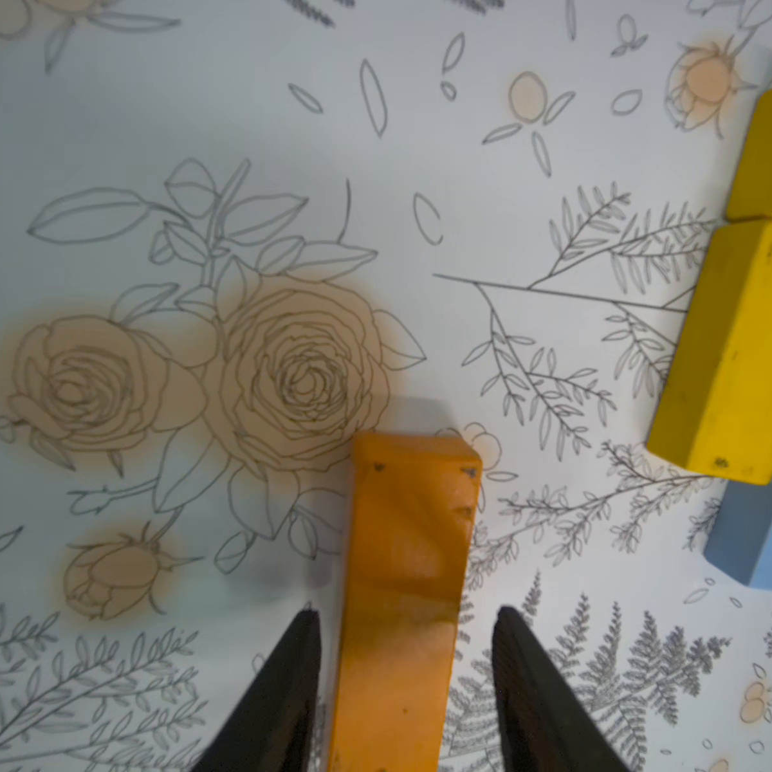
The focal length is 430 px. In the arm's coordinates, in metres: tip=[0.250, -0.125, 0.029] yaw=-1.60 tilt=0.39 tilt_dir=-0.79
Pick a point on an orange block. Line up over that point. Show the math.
Orange block: at (407, 522)
Spot straight below the gripper: (398, 626)
Gap right in the picture: about 0.001 m
Gap up in the picture: about 0.023 m
Picture right, in the arm's axes = (cos(yaw), sin(yaw)) = (cos(-1.60), sin(-1.60)) = (-0.029, -1.000)
Picture up, in the arm's axes = (-sin(yaw), cos(yaw)) = (1.000, -0.029)
Move = gap right * picture right + gap up * picture up = 0.001 * (-0.029, -1.000) + 0.023 * (1.000, -0.029) = (0.023, -0.002) m
Target = tip + move = (0.250, -0.125) + (0.023, -0.002) = (0.273, -0.127) m
Distance to move = sqrt(0.023^2 + (-0.002)^2) = 0.023 m
Lined up to begin with (within 0.02 m)? 0.023 >= 0.02, so no
